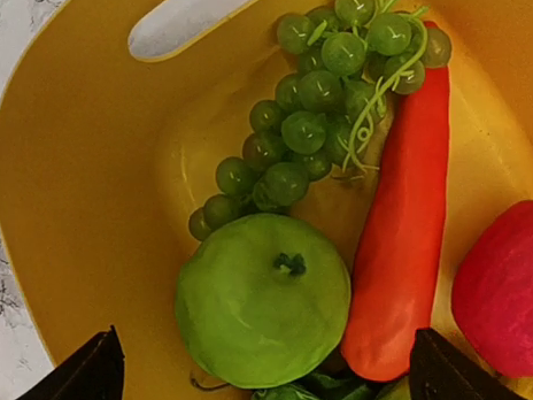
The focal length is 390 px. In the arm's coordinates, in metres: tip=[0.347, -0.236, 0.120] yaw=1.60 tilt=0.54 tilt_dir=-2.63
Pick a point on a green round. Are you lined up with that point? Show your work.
Green round: pixel (260, 323)
Where the gripper would land: (294, 306)
Offset right in the image ≈ -0.011 m
Offset up in the image ≈ -0.006 m
Image right, in the arm's axes = (cos(yaw), sin(yaw)) = (cos(1.60), sin(1.60)) = (-0.029, 1.000)
Image up, in the arm's axes = (-sin(yaw), cos(yaw)) = (-1.000, -0.029)
Move = offset right · image right + offset up · image up = -0.011 · (-0.029, 1.000) + (-0.006) · (-1.000, -0.029) = (0.006, -0.011) m
New position = tip + move = (0.347, -0.236) + (0.006, -0.011) = (0.353, -0.247) m
Length of the move = √(0.006² + (-0.011)²) = 0.013 m
Lined up (within 0.02 m)? 0.013 < 0.02, so yes
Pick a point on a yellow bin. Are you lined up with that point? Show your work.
Yellow bin: pixel (111, 140)
Where the gripper would land: (294, 306)
Offset right in the image ≈ -0.090 m
Offset up in the image ≈ 0.064 m
Image right, in the arm's axes = (cos(yaw), sin(yaw)) = (cos(1.60), sin(1.60)) = (-0.029, 1.000)
Image up, in the arm's axes = (-sin(yaw), cos(yaw)) = (-1.000, -0.029)
Move = offset right · image right + offset up · image up = -0.090 · (-0.029, 1.000) + 0.064 · (-1.000, -0.029) = (-0.061, -0.092) m
New position = tip + move = (0.347, -0.236) + (-0.061, -0.092) = (0.286, -0.328) m
Length of the move = √((-0.061)² + (-0.092)²) = 0.110 m
Lined up (within 0.02 m)? 0.110 ≥ 0.02, so no
